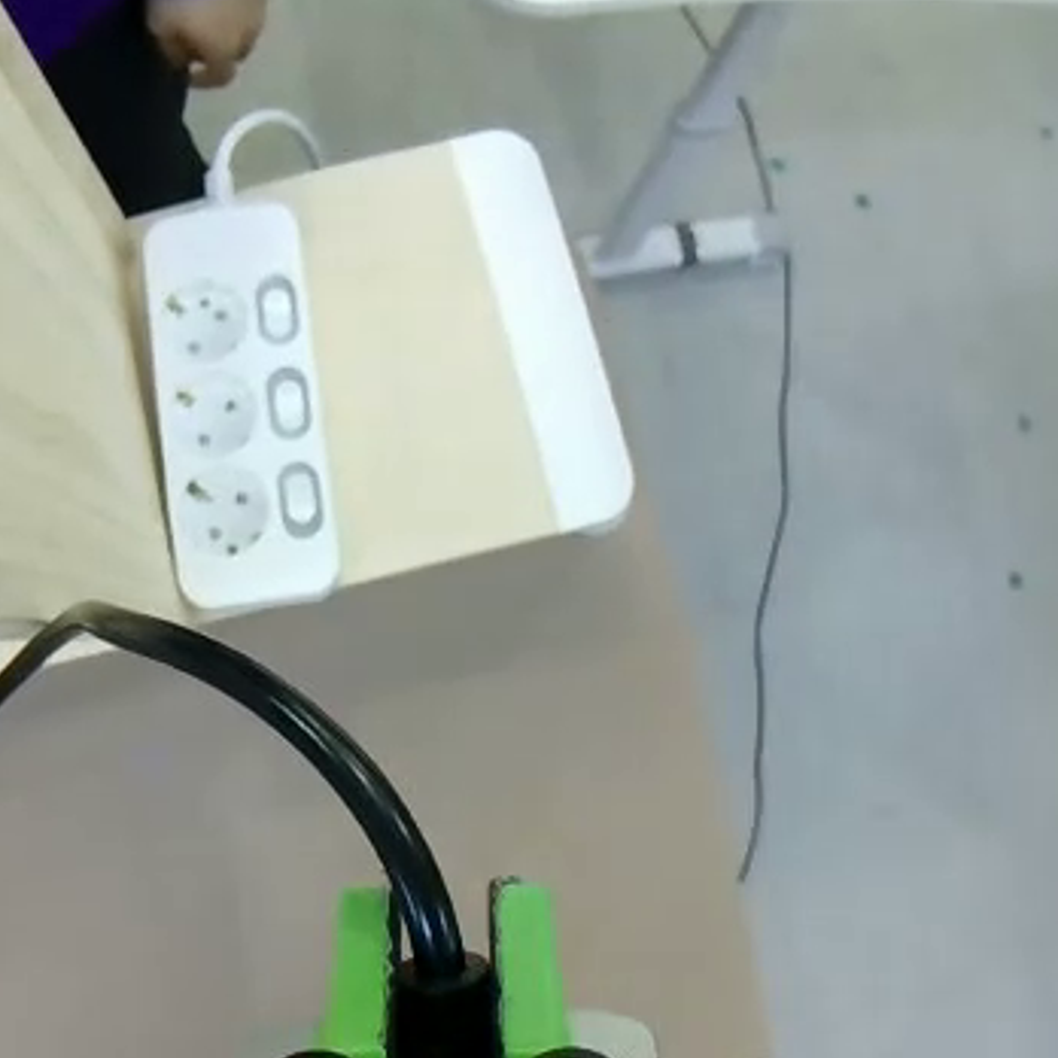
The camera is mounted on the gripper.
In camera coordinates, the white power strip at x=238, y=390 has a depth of 0.449 m.
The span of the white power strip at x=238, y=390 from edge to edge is 0.068 m.
